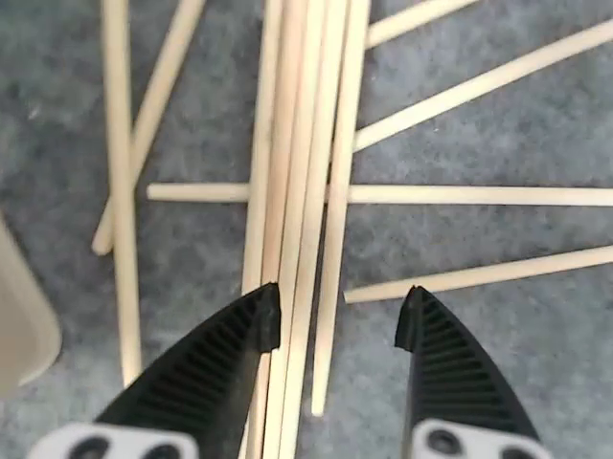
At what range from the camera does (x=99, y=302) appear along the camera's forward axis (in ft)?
0.466

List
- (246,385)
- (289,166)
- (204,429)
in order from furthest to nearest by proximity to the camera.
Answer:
(289,166) > (246,385) > (204,429)

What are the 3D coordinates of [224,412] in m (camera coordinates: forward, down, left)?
(0.087, 0.036, 0.018)

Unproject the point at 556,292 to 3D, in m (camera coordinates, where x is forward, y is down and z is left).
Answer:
(0.155, 0.022, -0.087)

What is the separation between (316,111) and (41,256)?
0.097 meters

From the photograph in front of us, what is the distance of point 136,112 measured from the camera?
0.128 metres

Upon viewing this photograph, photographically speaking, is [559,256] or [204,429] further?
[559,256]

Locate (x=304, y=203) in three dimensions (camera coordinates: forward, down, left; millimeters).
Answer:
(136, -9, 3)

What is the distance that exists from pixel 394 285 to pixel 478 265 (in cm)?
3.1

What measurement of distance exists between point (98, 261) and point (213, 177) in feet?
0.151

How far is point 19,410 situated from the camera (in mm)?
150

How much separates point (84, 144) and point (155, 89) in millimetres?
27

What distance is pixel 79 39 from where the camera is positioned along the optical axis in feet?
0.400

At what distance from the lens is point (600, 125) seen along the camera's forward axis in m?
0.141

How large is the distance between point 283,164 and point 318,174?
12 mm

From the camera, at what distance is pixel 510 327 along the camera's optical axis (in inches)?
6.18

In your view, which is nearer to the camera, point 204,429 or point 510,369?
point 204,429

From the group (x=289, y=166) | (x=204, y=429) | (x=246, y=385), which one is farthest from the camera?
(x=289, y=166)

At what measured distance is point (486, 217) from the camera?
0.146 metres

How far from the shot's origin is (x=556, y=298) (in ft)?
0.510

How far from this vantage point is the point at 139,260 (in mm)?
140

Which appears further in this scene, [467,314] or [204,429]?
[467,314]

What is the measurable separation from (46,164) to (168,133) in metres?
0.037
